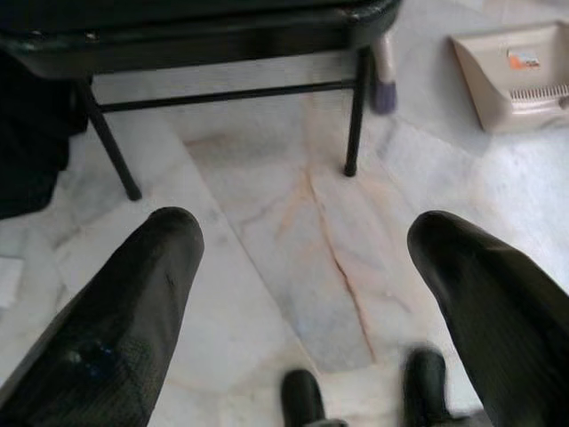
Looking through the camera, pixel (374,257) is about 65.5 cm away.
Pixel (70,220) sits 65.4 cm from the camera.
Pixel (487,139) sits 71.5 cm from the camera.
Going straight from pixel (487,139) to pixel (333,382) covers 54.7 cm.
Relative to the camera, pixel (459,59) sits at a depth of 74.1 cm.
